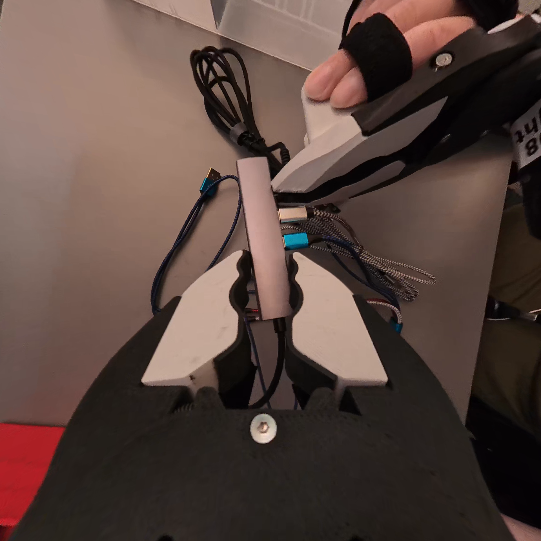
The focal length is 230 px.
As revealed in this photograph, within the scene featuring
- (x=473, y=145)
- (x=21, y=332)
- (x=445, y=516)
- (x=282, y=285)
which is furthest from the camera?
(x=473, y=145)

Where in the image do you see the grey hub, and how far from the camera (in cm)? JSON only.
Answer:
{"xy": [260, 231], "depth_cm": 13.6}

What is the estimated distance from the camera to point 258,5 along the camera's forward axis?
0.20m

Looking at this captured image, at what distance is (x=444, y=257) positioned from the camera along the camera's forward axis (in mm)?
262

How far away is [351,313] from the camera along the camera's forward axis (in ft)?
0.28

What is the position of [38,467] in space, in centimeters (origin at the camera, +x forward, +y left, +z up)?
(18.3, 18.7, -15.9)

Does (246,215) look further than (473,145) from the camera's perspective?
No

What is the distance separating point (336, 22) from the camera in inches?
7.58

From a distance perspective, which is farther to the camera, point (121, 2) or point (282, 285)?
point (121, 2)

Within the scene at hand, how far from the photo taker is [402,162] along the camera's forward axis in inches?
5.85

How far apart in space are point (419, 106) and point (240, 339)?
0.13 m

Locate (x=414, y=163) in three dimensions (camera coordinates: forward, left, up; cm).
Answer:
(15.8, -10.1, 7.5)

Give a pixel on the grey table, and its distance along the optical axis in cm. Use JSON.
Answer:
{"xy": [88, 146], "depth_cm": 24.2}

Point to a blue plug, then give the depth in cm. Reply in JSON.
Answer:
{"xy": [295, 241], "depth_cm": 13.8}

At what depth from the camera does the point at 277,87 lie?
0.25 m

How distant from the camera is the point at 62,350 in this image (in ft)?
0.79

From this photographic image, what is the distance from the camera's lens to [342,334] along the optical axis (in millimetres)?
76

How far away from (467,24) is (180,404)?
0.643ft

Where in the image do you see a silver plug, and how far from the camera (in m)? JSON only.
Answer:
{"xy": [291, 215], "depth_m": 0.141}

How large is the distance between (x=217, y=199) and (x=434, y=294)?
27.0 cm

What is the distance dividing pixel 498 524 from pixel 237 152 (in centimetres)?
28.4
